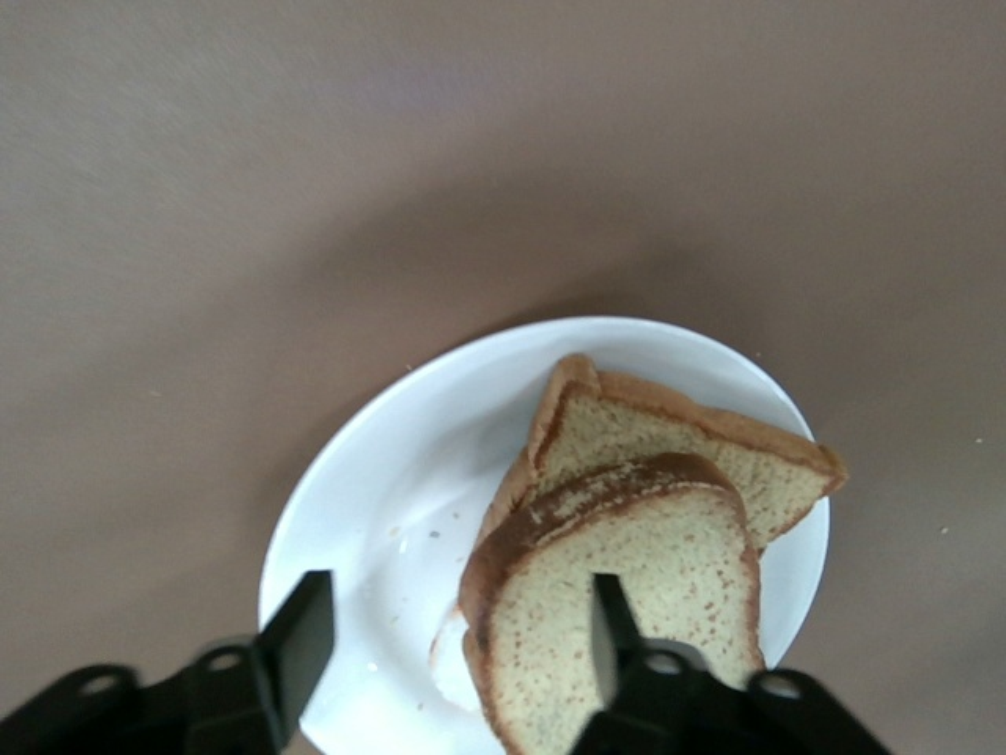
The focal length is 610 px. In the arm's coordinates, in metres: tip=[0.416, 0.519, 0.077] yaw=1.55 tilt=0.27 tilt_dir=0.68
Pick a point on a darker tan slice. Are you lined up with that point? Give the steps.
Darker tan slice: at (692, 450)
Spot straight below the gripper: (443, 477)
Offset right in the image ≈ 0.084 m
Offset up in the image ≈ 0.019 m
Image right, in the arm's axes = (cos(yaw), sin(yaw)) = (cos(1.55), sin(1.55)) = (0.021, 1.000)
Image up, in the arm's axes = (-sin(yaw), cos(yaw)) = (-1.000, 0.021)
Move = offset right × image right + offset up × image up = 0.084 × (0.021, 1.000) + 0.019 × (-1.000, 0.021) = (-0.017, 0.084) m
Goal = tip + move = (0.416, 0.519) + (-0.017, 0.084) = (0.399, 0.603) m
Length of the move = √((-0.017)² + 0.084²) = 0.086 m
Lined up (within 0.02 m)? 0.086 ≥ 0.02, so no
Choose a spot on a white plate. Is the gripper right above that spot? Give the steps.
White plate: at (392, 489)
Spot straight below the gripper: (443, 477)
Offset right in the image ≈ -0.020 m
Offset up in the image ≈ 0.001 m
Image right, in the arm's axes = (cos(yaw), sin(yaw)) = (cos(1.55), sin(1.55)) = (0.021, 1.000)
Image up, in the arm's axes = (-sin(yaw), cos(yaw)) = (-1.000, 0.021)
Move = offset right × image right + offset up × image up = -0.020 × (0.021, 1.000) + 0.001 × (-1.000, 0.021) = (-0.001, -0.020) m
Goal = tip + move = (0.416, 0.519) + (-0.001, -0.020) = (0.415, 0.499) m
Length of the move = √((-0.001)² + (-0.020)²) = 0.02002 m
Lined up (within 0.02 m)? 0.02002 ≥ 0.02, so no
